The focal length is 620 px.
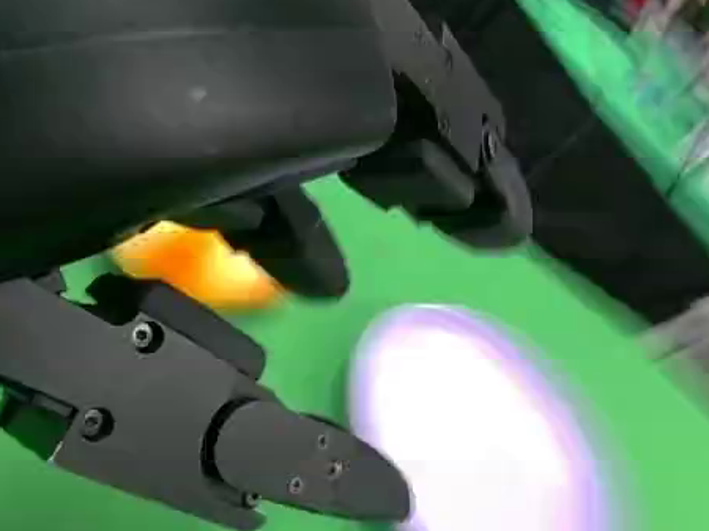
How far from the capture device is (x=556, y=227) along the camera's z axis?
978mm

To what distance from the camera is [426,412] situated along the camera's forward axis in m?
0.354

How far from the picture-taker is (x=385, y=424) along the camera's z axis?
329 mm

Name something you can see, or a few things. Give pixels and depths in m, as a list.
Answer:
- bread (188, 265): 0.300 m
- blurred plate (487, 468): 0.351 m

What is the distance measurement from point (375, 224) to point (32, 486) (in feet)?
0.953

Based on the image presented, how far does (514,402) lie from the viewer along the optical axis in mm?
405

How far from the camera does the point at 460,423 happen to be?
14.36 inches

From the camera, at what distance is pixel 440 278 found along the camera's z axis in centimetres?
46.2

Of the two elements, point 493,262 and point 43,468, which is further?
point 493,262

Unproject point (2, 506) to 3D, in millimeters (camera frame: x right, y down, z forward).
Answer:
(-119, 83, 214)

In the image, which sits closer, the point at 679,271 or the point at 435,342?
the point at 435,342

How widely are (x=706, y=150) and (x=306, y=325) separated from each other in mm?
836

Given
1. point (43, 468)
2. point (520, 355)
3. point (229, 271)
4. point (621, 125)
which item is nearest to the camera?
point (43, 468)

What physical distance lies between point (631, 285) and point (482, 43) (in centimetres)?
44.6

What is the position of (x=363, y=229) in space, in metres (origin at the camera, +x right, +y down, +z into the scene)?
(0.007, -0.025, 0.446)

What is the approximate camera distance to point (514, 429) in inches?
15.31

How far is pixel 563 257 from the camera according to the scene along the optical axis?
3.268 feet

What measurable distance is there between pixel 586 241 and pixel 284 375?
772 millimetres
